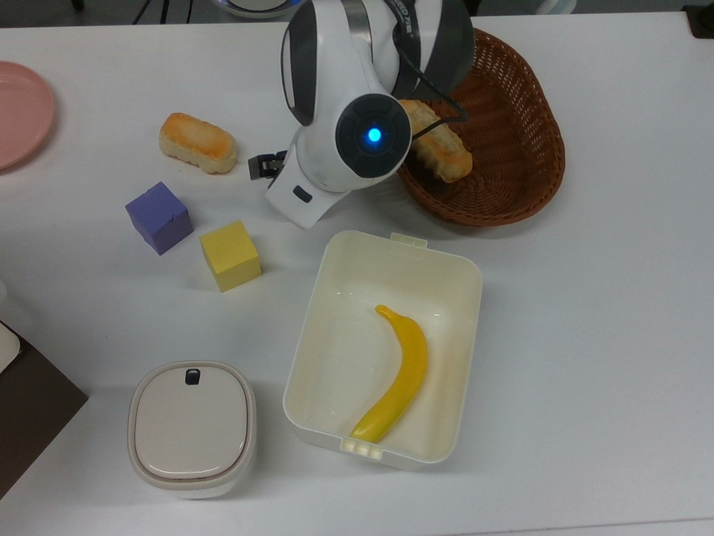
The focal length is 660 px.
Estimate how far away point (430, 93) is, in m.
0.641
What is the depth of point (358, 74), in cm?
57.4
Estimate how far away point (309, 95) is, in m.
0.603
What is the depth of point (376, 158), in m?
0.574
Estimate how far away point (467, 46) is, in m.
0.617
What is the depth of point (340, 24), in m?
0.588
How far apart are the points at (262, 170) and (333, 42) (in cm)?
24.3
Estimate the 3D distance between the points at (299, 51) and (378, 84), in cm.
8.2
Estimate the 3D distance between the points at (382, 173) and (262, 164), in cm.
24.5
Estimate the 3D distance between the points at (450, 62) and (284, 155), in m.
0.251
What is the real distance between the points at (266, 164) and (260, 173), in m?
0.013
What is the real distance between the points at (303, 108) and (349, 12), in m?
0.093
